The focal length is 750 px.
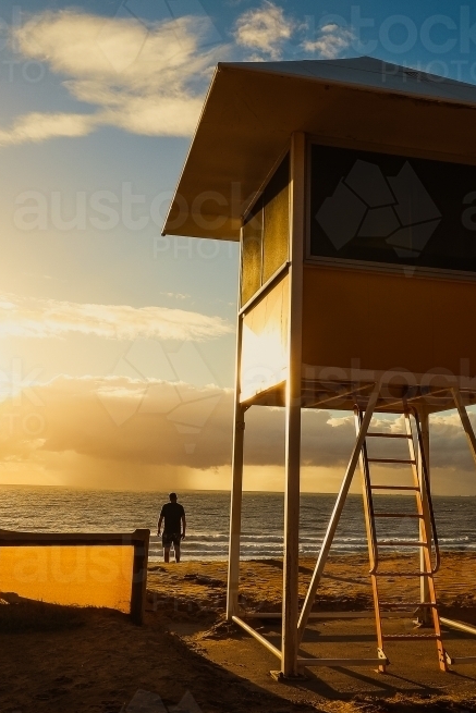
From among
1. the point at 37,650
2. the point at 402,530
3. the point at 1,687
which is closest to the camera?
the point at 1,687

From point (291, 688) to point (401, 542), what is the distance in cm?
176

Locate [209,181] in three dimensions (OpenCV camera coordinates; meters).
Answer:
(-0.39, -2.41, 10.15)

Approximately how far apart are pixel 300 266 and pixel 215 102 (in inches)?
78.2

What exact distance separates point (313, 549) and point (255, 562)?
33422 millimetres

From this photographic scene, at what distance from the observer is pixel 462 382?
8382 millimetres

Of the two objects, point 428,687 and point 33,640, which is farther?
point 33,640

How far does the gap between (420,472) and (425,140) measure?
396 cm

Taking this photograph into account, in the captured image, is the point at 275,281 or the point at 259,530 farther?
the point at 259,530

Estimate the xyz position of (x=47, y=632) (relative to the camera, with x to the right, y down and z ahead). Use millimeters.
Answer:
(-2216, 3208, 9184)

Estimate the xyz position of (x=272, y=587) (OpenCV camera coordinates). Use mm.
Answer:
(671, 4307, 14487)

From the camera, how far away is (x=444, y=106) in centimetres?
771

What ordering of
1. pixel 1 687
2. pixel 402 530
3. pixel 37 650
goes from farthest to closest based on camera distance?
pixel 402 530
pixel 37 650
pixel 1 687

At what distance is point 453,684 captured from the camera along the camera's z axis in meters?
7.54

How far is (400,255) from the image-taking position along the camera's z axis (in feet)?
27.7

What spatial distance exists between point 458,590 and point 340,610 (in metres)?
2.38

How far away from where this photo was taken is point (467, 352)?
8.47 m

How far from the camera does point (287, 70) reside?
738cm

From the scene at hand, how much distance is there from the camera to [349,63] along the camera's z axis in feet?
28.2

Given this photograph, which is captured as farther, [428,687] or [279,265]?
[279,265]

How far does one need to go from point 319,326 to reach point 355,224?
1.27 meters

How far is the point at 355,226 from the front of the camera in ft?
27.5

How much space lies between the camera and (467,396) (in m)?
9.66
